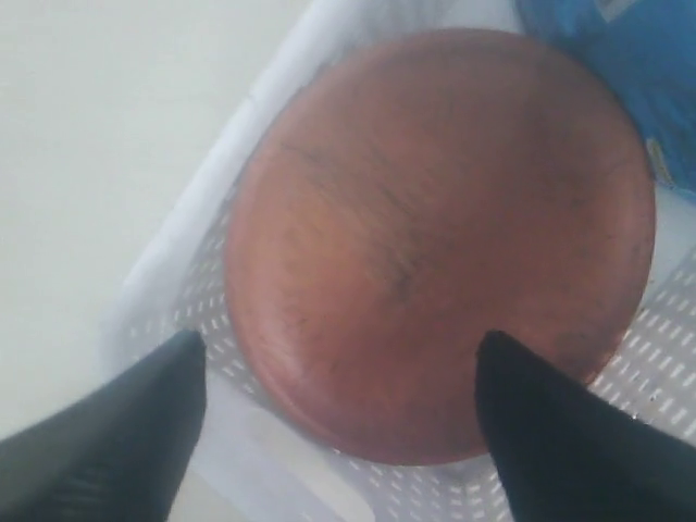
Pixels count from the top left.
[INFO] depth reading for the surface at (485, 108): 0.170 m
[INFO] depth at the reddish-brown plate @ (435, 240): 0.181 m
[INFO] the surface at (582, 395)/the surface at (653, 78) closer to camera: the surface at (582, 395)
[INFO] the surface at (156, 140) z distance from camera: 0.244 m
[INFO] the surface at (531, 144) depth: 0.174 m
[INFO] the surface at (319, 310) distance to camera: 0.172 m
